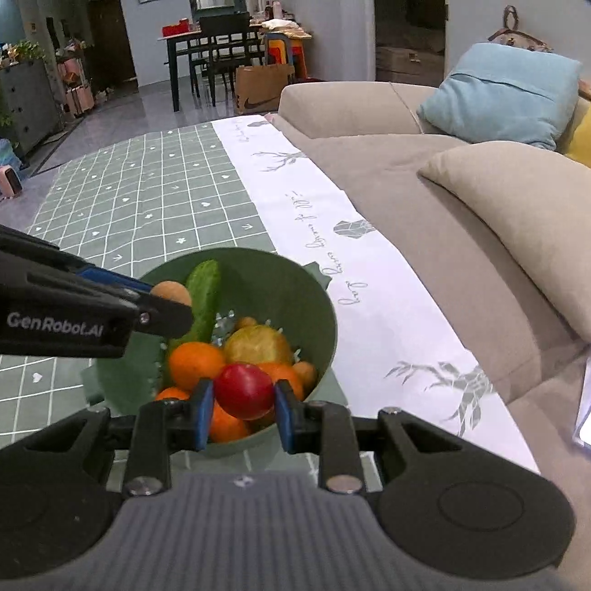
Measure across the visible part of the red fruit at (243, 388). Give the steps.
Actual size ≈ 2.4 cm
Edge pixels: (243, 363), (243, 419)
Apparent size = 419 - 363 = 56 px
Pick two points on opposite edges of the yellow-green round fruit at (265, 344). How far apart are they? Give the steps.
Actual size ≈ 5.2 cm
Edge pixels: (225, 343), (288, 345)
Apparent size = sqrt((288 - 225)^2 + (345 - 343)^2) = 63 px
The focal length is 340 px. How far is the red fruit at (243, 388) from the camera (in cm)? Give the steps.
Distance = focal length * actual size / apparent size = 340 * 2.4 / 56 = 14.6 cm
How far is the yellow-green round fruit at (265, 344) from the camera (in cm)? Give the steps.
Distance = focal length * actual size / apparent size = 340 * 5.2 / 63 = 28.1 cm
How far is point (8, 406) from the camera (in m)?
0.312
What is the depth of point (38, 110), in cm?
248.1
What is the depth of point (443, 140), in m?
0.685
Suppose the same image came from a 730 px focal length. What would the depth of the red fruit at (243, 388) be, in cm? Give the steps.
Distance = focal length * actual size / apparent size = 730 * 2.4 / 56 = 31.3 cm
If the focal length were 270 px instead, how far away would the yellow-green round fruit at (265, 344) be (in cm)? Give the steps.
Distance = focal length * actual size / apparent size = 270 * 5.2 / 63 = 22.3 cm
